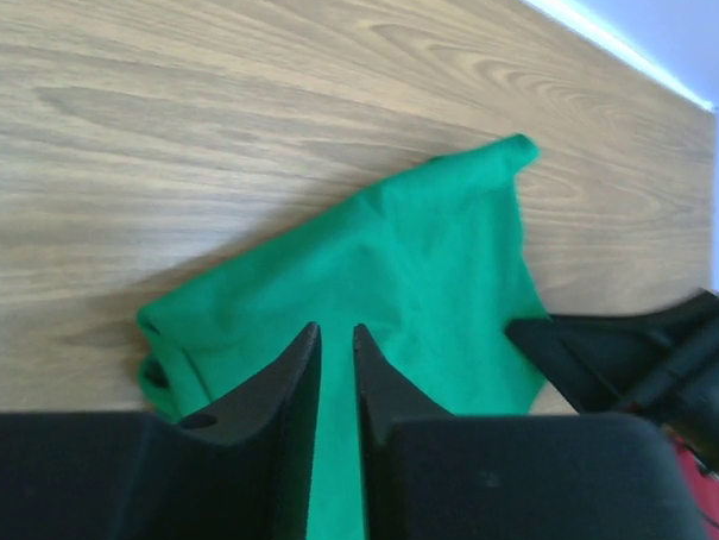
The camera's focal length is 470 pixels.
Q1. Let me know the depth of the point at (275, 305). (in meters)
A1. 0.205m

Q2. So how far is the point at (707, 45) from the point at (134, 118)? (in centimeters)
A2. 54.8cm

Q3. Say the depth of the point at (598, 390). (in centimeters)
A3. 27.8cm

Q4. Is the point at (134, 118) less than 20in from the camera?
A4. yes

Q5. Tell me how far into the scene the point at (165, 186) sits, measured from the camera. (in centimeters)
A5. 20.2cm

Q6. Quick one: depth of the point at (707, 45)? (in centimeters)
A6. 47.0cm

